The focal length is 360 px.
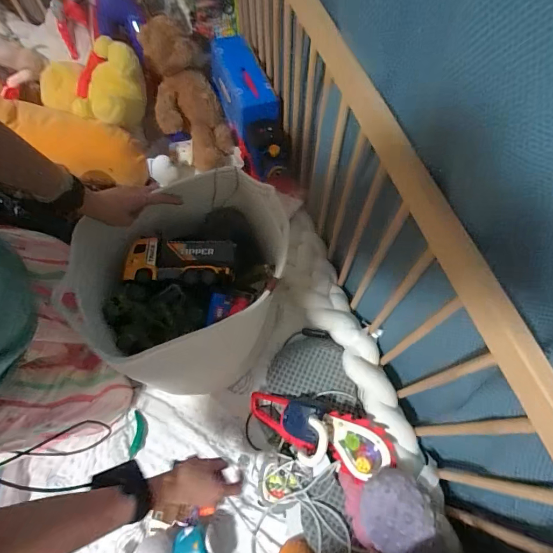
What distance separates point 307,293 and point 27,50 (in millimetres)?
1045

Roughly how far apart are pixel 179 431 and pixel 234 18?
1060 mm

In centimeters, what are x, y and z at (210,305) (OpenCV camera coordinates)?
(-11.2, 5.0, 61.7)

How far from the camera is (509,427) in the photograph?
1.302 ft

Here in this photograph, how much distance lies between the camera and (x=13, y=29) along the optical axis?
1.022m

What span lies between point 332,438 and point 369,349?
18.4 cm

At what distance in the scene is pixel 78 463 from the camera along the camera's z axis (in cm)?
74.7

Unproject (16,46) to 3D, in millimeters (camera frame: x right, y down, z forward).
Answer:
(-723, -639, 1009)

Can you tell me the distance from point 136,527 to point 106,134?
0.812 metres

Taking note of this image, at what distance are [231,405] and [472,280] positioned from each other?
0.560m

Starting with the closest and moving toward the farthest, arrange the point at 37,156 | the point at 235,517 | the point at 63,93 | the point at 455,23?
the point at 455,23 → the point at 37,156 → the point at 235,517 → the point at 63,93

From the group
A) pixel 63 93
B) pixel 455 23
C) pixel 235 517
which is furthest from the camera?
pixel 63 93

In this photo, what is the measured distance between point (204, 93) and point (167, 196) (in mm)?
430

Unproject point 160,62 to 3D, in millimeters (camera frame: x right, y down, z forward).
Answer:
(-282, -521, 885)

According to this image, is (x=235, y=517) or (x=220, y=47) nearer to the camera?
(x=235, y=517)

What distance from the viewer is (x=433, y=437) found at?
2.164 feet

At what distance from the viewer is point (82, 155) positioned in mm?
831

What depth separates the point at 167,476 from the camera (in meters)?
0.517

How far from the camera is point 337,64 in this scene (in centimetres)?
55.0

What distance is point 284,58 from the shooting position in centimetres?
71.4

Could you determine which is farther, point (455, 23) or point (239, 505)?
point (239, 505)

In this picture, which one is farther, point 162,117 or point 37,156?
point 162,117

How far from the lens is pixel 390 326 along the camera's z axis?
2.309 feet
